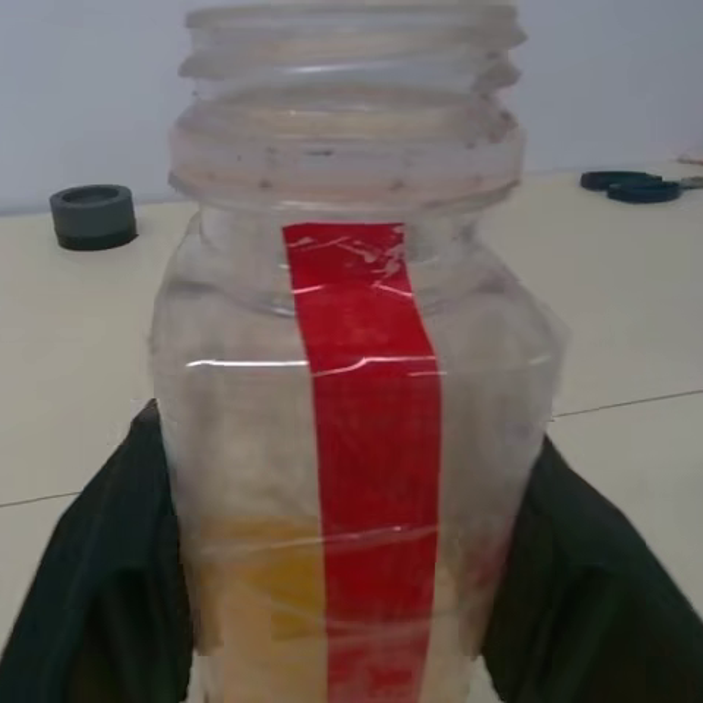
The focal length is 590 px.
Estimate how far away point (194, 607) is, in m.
0.071
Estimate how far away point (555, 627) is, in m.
0.062
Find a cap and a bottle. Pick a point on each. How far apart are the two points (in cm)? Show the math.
Cap: at (93, 216), depth ≈ 42.4 cm
Bottle: at (356, 366), depth ≈ 5.9 cm
Offset across the image ≈ 17.7 cm
Depth offset = 42.4 - 5.9 = 36.5 cm
Distance = sqrt(offset across the image^2 + depth offset^2) = sqrt(17.7^2 + 36.5^2) = 40.6 cm
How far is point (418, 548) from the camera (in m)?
0.063
